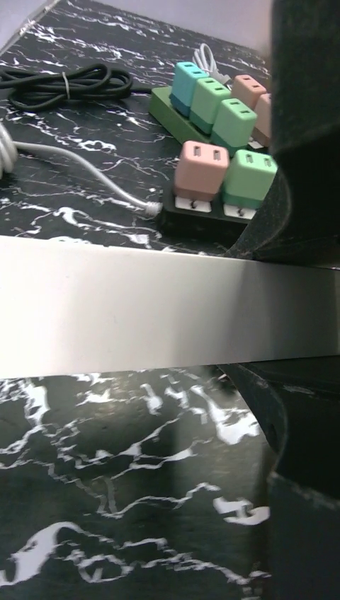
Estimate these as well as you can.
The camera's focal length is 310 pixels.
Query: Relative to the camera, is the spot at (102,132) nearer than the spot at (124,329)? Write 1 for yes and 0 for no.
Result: 0
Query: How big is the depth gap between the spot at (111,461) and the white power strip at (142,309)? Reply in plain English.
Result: Roughly 11.4 cm.
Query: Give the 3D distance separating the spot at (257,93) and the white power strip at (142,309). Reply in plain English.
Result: Just about 40.9 cm.
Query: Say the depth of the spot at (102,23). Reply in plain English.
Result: It's 59.6 cm away.
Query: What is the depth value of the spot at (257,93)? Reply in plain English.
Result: The spot at (257,93) sits about 37.1 cm away.
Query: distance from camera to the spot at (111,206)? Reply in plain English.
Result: The camera is 31.9 cm from the spot at (111,206).
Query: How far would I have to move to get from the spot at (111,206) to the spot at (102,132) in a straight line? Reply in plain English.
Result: Just about 14.0 cm.
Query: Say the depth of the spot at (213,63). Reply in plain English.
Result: It's about 54.2 cm away.
